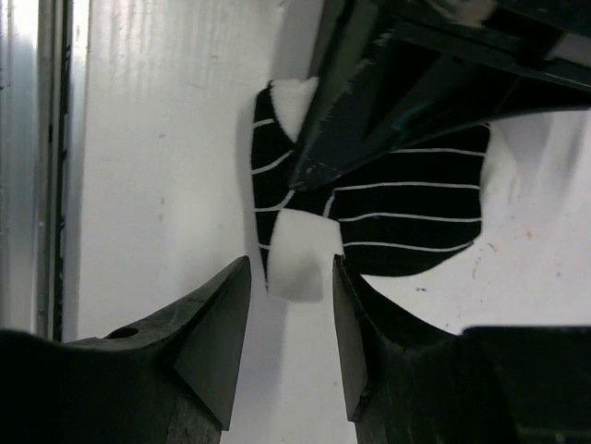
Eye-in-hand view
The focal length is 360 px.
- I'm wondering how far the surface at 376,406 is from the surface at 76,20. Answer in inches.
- Somewhere around 6.8 inches.
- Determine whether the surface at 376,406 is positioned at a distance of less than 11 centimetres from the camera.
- Yes.
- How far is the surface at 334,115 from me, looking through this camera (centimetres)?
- Approximately 13.1 centimetres.
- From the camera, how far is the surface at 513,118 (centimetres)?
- Somewhere near 20.3 centimetres.
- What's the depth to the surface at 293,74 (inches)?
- 6.6 inches from the camera.
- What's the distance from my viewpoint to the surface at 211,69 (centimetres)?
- Around 16.0 centimetres.
